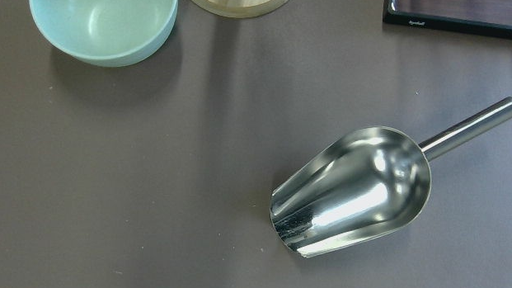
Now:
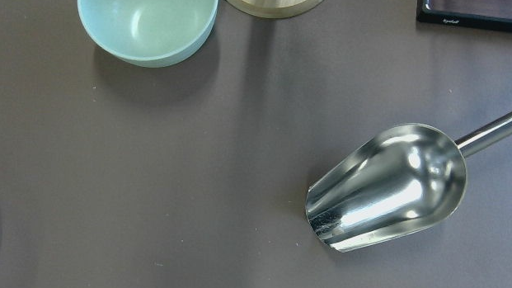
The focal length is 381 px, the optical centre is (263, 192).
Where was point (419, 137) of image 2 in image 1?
[384, 140]
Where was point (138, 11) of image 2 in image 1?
[97, 9]
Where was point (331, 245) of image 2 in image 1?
[297, 250]
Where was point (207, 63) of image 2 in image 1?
[169, 63]
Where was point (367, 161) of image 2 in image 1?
[333, 162]
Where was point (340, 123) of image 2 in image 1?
[306, 125]
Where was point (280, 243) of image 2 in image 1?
[245, 248]
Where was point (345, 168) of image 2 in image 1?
[312, 170]
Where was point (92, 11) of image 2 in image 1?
[46, 8]
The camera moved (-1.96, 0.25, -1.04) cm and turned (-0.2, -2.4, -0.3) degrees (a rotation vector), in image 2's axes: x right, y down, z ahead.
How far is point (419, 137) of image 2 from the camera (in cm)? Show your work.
Same point in image 1: (384, 140)
Lens distortion: small
Corrected for the turn = (384, 140) rotated by (0.2, 2.4, 0.3) degrees = (402, 139)
Shift in x = 402 - 419 = -17 px
Pixels from centre = 402 - 263 = 139 px
Depth = (focal length · move right - pixels from centre · move ahead) / shift = (381 · (-1.96) - 139 · (-1.04)) / (-17) = (-746.76 - (-144.56)) / (-17) = -602.2 / (-17) = 35.4 cm
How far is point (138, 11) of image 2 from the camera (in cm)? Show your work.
Same point in image 1: (97, 9)
Lens distortion: small
Corrected for the turn = (97, 9) rotated by (0.2, 2.4, 0.3) degrees = (116, 10)
Shift in x = 116 - 138 = -22 px
Pixels from centre = 116 - 263 = -147 px
Depth = (focal length · move right - pixels from centre · move ahead) / shift = (381 · (-1.96) - (-147) · (-1.04)) / (-22) = (-746.76 - 152.88) / (-22) = -899.64 / (-22) = 40.9 cm
